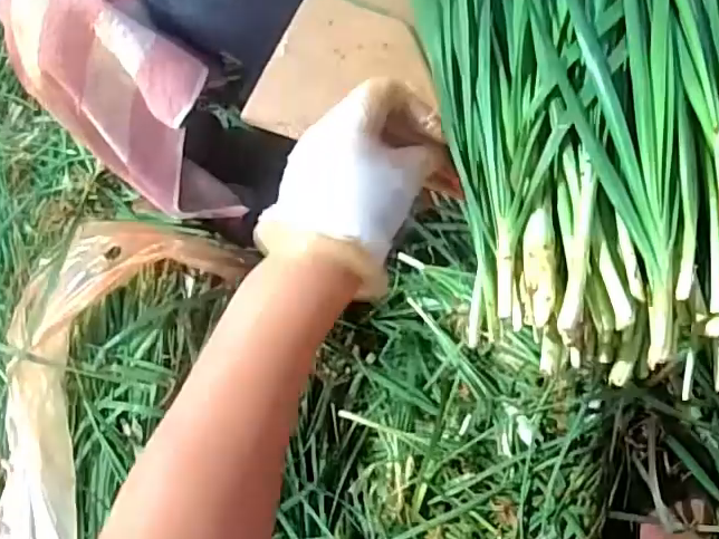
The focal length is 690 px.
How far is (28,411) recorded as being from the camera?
72.5 centimetres

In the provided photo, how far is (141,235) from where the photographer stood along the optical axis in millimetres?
760

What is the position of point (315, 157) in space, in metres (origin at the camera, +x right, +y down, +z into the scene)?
(-0.024, -0.061, 0.368)

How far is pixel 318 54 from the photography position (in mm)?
461

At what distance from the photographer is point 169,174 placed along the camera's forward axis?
59.9 centimetres

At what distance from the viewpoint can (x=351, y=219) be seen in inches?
13.45

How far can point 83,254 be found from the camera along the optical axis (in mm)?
770

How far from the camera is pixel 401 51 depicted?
44.7 centimetres

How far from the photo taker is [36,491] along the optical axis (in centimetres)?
73.9

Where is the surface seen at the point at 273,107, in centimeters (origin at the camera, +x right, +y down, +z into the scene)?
(-6.0, -11.2, 46.3)

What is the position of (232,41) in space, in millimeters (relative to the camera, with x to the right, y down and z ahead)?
(-95, -167, 478)

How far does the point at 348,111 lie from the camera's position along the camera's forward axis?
14.34 inches
